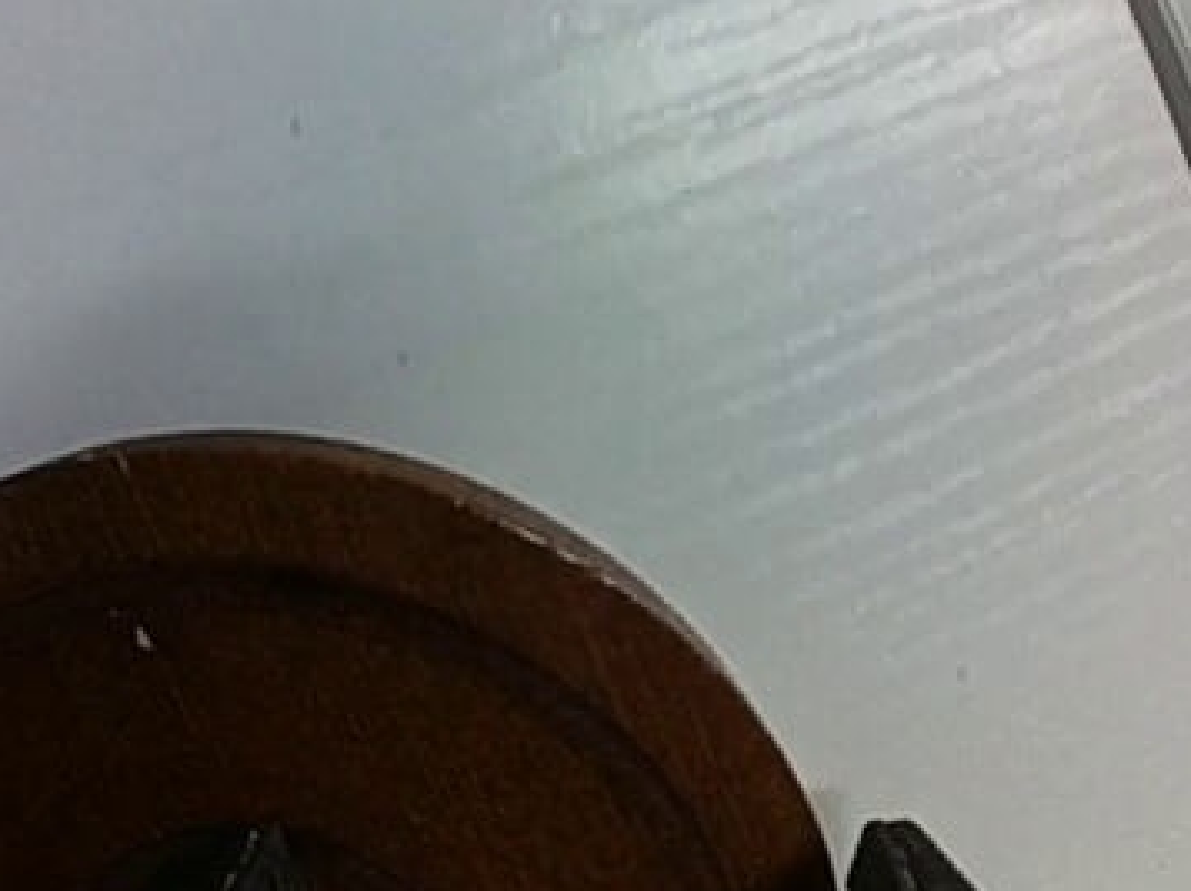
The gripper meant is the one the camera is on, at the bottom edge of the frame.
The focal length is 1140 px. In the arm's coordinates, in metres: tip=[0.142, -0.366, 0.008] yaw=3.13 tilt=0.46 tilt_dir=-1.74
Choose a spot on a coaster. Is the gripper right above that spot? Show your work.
Coaster: at (145, 649)
Going straight down, the gripper lands at: (575, 884)
Error right in the image ~ -0.036 m
Error up in the image ~ 0.024 m
Image right, in the arm's axes = (cos(yaw), sin(yaw)) = (cos(3.13), sin(3.13)) = (-1.000, 0.012)
Image up, in the arm's axes = (-sin(yaw), cos(yaw)) = (-0.012, -1.000)
Move = error right * image right + error up * image up = -0.036 * (-1.000, 0.012) + 0.024 * (-0.012, -1.000) = (0.036, -0.024) m
Goal = tip + move = (0.142, -0.366) + (0.036, -0.024) = (0.178, -0.390) m
Length of the move = sqrt(0.036**2 + (-0.024)**2) = 0.043 m
Lined up (within 0.02 m)? 0.043 >= 0.02, so no
